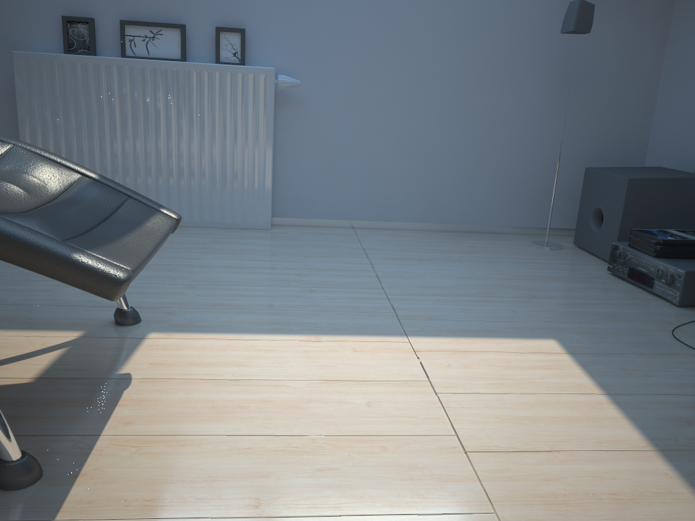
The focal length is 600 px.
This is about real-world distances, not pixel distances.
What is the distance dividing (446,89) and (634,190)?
41.5 inches

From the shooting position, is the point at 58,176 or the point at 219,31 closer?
the point at 58,176

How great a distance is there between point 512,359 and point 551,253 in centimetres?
142

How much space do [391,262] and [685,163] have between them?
1618mm

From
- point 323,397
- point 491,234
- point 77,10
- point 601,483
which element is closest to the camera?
point 601,483

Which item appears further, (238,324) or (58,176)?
(238,324)

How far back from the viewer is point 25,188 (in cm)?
132

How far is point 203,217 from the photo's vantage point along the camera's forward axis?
10.0ft

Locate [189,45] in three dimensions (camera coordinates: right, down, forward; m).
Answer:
(-0.77, -1.05, 2.95)

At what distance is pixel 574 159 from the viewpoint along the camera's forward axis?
329cm

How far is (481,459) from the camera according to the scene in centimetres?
120

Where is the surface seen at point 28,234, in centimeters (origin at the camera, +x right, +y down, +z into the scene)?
(-55, -4, 103)

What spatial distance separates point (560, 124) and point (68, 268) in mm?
2828

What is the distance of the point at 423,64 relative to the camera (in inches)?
121

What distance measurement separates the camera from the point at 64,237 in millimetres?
1123

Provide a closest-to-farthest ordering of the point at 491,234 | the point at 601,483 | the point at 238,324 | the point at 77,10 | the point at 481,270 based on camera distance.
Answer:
the point at 601,483 < the point at 238,324 < the point at 481,270 < the point at 77,10 < the point at 491,234

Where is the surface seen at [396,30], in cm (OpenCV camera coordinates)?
(24, -116, 302)

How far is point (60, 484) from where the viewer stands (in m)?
1.05

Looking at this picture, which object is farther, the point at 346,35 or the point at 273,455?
the point at 346,35

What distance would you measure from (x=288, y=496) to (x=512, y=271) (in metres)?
1.78

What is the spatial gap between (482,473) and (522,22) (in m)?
2.59

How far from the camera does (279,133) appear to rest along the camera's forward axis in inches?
122

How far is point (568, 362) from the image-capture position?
1.68 meters
